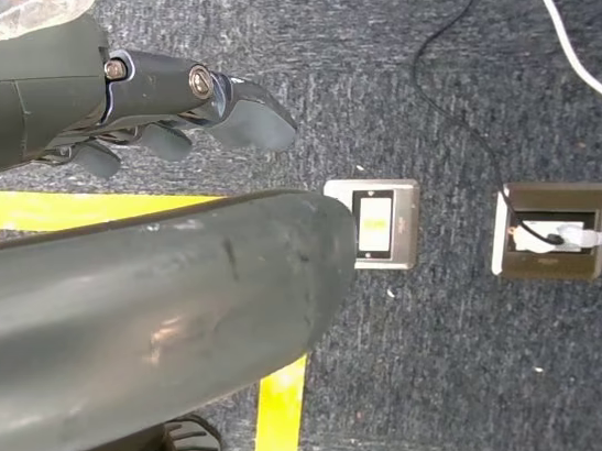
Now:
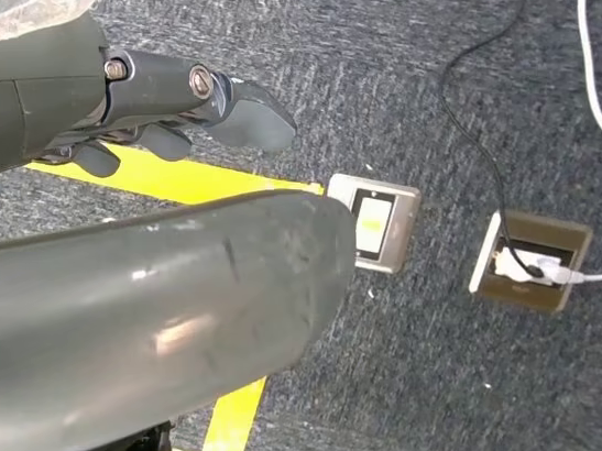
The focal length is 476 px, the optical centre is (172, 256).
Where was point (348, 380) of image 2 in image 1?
[387, 387]
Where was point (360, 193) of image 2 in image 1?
[357, 194]
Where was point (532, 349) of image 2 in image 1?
[577, 322]
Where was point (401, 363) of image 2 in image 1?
[439, 360]
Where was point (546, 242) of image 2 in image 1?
[562, 208]
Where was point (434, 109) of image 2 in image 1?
[412, 99]
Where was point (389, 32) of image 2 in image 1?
[350, 36]
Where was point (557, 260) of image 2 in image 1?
[579, 223]
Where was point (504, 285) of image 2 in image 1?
[529, 260]
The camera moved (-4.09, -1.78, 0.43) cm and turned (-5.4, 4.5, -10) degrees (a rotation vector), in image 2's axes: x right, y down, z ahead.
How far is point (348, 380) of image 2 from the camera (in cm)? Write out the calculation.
In image 1: (387, 387)
Lens distortion: small
With the camera's turn undone = (387, 387) rotated by (5.4, -4.5, 10) degrees = (319, 367)
Disparity in x = 319 − 348 = -29 px
Pixels from centre = 319 − 172 = 147 px
Depth = (focal length × move right − pixels from centre × move ahead) / disparity = (476 × (-4.09) − 147 × 0.43) / (-29) = (-1946.84 − 63.21) / (-29) = -2010.05 / (-29) = 69.3 cm
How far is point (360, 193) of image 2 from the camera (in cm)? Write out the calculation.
In image 1: (357, 194)
Lens distortion: small
With the camera's turn undone = (357, 194) rotated by (5.4, -4.5, 10) degrees = (329, 180)
Disparity in x = 329 − 360 = -31 px
Pixels from centre = 329 − 172 = 157 px
Depth = (focal length × move right − pixels from centre × move ahead) / disparity = (476 × (-4.09) − 157 × 0.43) / (-31) = (-1946.84 − 67.51) / (-31) = -2014.35 / (-31) = 65.0 cm
